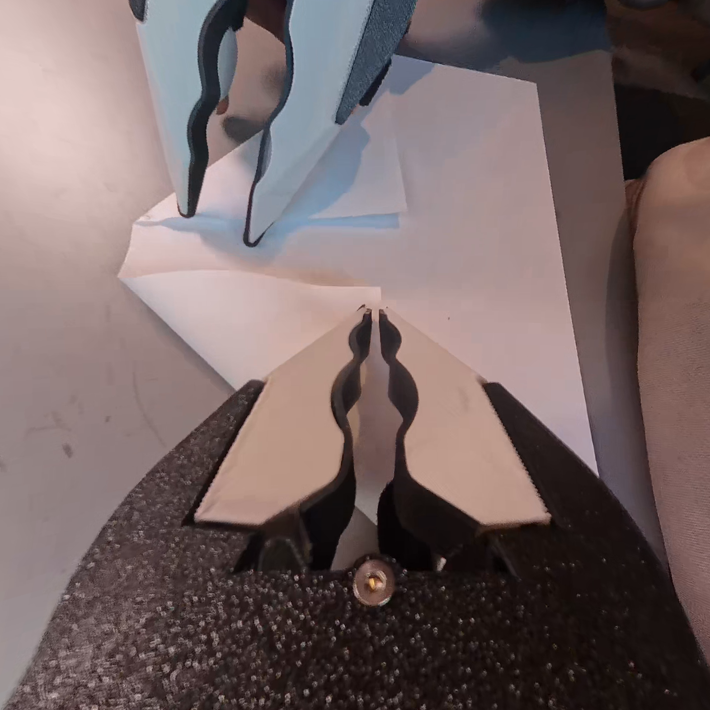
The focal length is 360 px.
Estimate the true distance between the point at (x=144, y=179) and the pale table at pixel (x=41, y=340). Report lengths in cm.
8.6 centimetres
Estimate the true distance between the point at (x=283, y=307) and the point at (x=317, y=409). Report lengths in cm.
9.4 centimetres
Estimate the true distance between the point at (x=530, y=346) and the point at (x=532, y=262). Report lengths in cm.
4.9 centimetres
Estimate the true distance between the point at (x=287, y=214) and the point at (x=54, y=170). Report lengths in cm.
10.5 centimetres
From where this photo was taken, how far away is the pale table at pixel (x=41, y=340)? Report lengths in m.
0.158 metres
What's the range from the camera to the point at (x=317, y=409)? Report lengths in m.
0.089 metres
